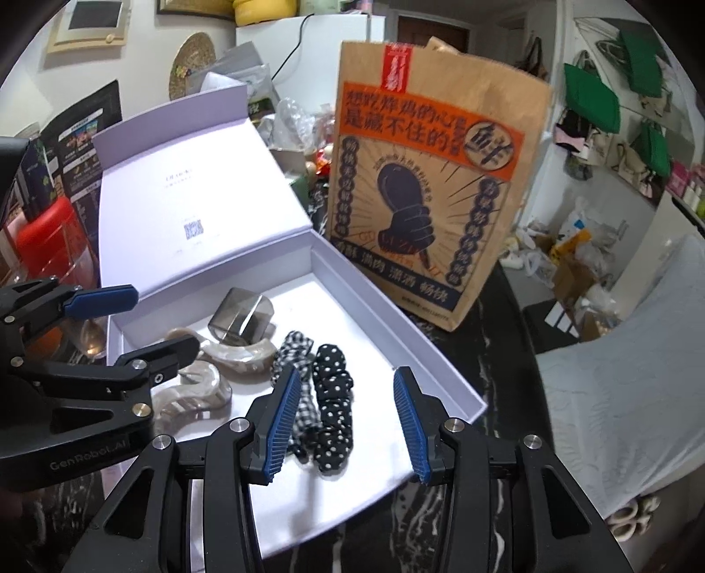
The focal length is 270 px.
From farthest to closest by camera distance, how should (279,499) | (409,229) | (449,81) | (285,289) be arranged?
(285,289) > (409,229) > (279,499) > (449,81)

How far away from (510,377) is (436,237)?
150 mm

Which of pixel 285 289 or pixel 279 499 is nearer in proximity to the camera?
pixel 279 499

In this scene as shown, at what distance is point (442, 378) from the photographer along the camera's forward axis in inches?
6.74

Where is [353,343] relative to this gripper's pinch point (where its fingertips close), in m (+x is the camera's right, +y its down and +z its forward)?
(0.005, 0.001, 0.109)

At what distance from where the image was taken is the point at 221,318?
20.7 centimetres

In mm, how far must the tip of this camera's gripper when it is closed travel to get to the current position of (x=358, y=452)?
84

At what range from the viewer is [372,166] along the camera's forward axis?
0.199m

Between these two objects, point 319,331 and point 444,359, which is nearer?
point 444,359

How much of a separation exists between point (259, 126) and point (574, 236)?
1.893m

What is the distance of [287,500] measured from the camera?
0.479 ft

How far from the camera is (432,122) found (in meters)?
0.149

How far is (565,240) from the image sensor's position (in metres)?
1.372

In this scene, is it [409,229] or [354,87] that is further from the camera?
[409,229]

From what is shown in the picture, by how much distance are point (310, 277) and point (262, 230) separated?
0.076 metres

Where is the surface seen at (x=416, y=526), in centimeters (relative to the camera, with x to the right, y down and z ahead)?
(4.8, 15.6, 13.5)

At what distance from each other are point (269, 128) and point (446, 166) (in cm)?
30.9

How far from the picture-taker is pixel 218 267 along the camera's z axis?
0.225m

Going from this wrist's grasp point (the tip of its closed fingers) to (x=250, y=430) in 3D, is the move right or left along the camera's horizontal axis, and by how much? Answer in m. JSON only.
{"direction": "left", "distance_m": 0.031}

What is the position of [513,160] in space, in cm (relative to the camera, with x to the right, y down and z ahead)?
(10.7, -9.0, 13.3)

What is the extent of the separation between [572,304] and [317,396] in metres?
1.610

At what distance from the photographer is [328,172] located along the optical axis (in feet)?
1.455

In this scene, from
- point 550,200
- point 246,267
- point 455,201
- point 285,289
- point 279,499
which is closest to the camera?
point 279,499

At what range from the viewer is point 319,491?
15.2cm

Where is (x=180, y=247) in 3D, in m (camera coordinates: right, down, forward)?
(-0.155, -0.050, 0.216)

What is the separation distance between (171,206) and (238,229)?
0.084 m

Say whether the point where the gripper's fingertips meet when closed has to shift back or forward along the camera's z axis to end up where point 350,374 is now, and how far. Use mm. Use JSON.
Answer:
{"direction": "forward", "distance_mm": 68}
